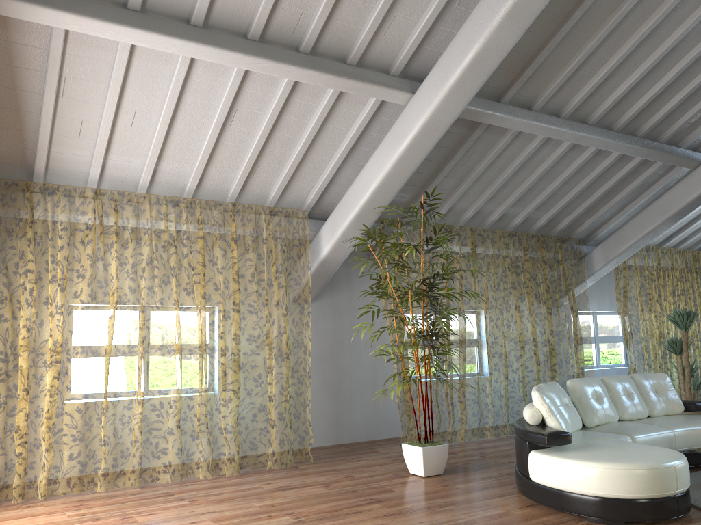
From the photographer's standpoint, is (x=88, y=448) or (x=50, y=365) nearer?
(x=88, y=448)

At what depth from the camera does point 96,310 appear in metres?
10.2

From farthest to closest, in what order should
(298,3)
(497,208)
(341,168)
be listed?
1. (497,208)
2. (341,168)
3. (298,3)

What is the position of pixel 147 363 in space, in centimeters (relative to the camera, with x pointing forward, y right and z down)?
(1183, -396, 197)

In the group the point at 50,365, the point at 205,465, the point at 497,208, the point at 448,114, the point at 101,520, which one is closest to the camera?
the point at 101,520

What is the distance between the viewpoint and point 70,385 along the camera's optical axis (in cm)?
1162

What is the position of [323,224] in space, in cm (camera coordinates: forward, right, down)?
(666, -30, -42)

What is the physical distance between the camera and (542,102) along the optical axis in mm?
5973

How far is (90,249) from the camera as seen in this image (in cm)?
1239

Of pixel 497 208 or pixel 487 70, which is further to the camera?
pixel 497 208

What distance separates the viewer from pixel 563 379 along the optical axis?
12360 millimetres

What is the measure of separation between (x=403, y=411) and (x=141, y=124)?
6.92 meters

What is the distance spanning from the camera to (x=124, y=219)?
1204cm

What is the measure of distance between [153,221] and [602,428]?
8901 millimetres

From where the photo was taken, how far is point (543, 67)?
566 cm

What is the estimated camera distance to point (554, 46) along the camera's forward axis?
5.47 meters

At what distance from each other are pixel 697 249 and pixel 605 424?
6.47 meters

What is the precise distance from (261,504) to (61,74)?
3.48m

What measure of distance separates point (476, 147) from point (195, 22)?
10.7 ft

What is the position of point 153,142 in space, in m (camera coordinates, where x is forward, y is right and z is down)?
(5.13, -1.67, -1.02)

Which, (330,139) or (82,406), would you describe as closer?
(330,139)

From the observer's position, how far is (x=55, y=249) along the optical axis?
12382mm

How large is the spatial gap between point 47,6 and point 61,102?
1031 millimetres
